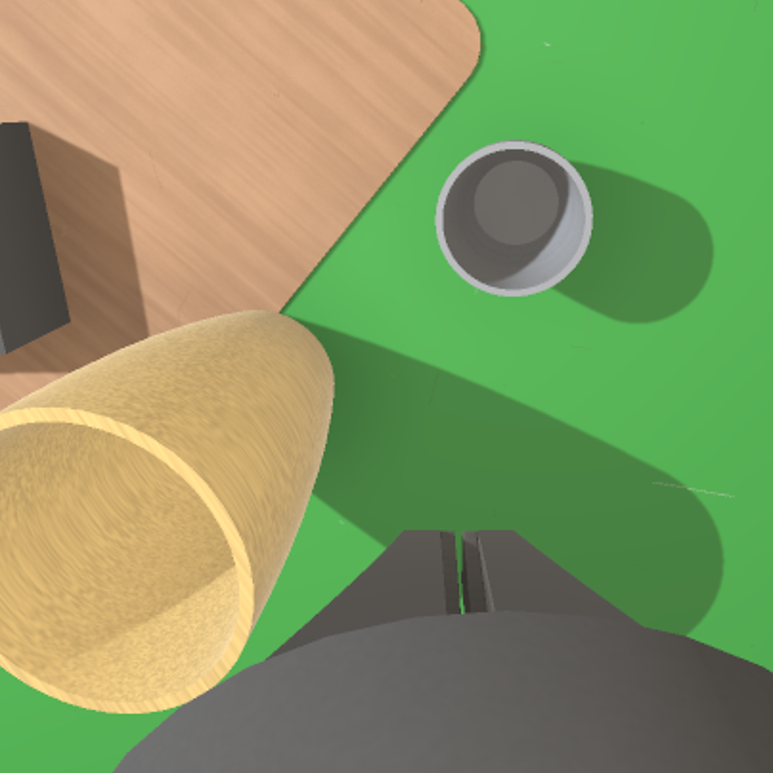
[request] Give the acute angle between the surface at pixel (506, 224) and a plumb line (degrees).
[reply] 90
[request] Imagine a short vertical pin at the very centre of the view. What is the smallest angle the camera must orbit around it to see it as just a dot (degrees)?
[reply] 25
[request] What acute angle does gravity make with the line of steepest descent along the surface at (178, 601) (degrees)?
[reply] 4
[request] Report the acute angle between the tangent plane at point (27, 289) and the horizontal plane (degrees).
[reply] 90
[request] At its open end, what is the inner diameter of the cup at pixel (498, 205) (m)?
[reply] 0.045
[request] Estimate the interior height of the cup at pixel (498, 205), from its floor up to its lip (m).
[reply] 0.040
